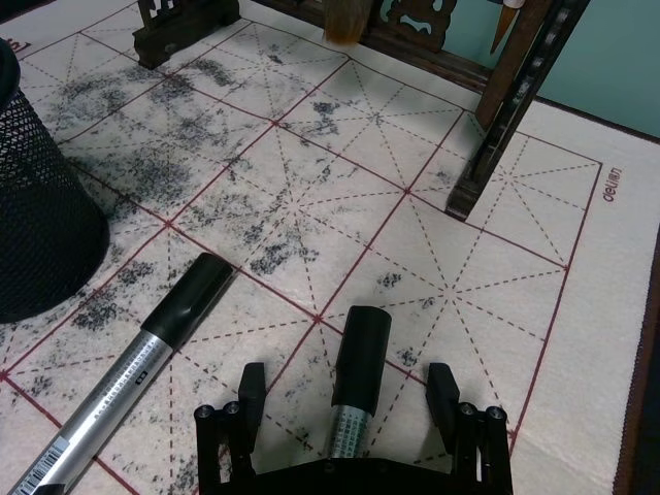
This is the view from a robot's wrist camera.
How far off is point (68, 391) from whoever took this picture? 0.175 m
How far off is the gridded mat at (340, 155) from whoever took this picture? 0.263 m
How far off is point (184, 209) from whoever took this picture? 0.232 m
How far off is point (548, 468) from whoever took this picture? 0.167 m
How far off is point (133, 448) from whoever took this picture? 0.164 m
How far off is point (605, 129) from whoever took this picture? 0.293 m
